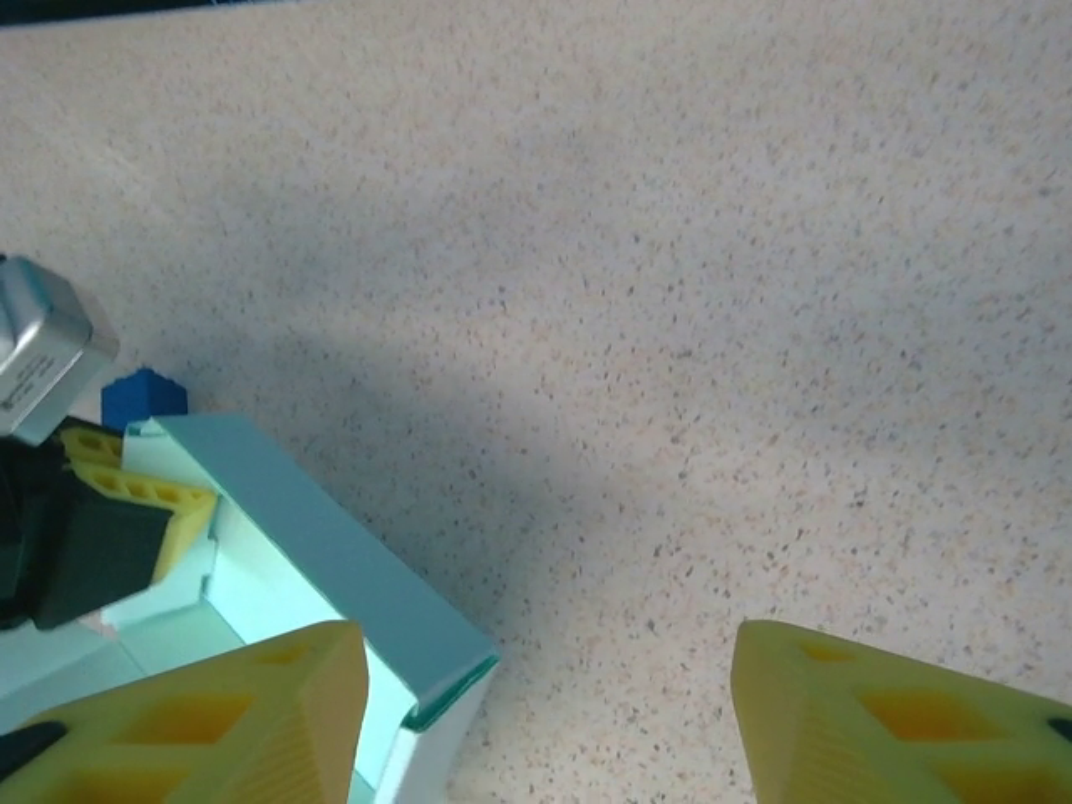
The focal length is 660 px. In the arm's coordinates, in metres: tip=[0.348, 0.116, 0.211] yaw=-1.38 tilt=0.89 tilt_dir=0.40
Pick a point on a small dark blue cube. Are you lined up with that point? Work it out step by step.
Small dark blue cube: at (139, 399)
Spot straight below the gripper: (668, 677)
Offset right in the picture ≈ -0.279 m
Offset up in the picture ≈ 0.147 m
Picture right, in the arm's axes = (cos(yaw), sin(yaw)) = (cos(-1.38), sin(-1.38)) = (0.190, -0.982)
Picture up, in the arm's axes = (-sin(yaw), cos(yaw)) = (0.982, 0.190)
Move = offset right * picture right + offset up * picture up = -0.279 * (0.190, -0.982) + 0.147 * (0.982, 0.190) = (0.091, 0.302) m
Target = tip + move = (0.348, 0.116) + (0.091, 0.302) = (0.439, 0.418) m
Length of the move = sqrt(0.091^2 + 0.302^2) = 0.315 m
Lined up (within 0.02 m)? 0.315 >= 0.02, so no
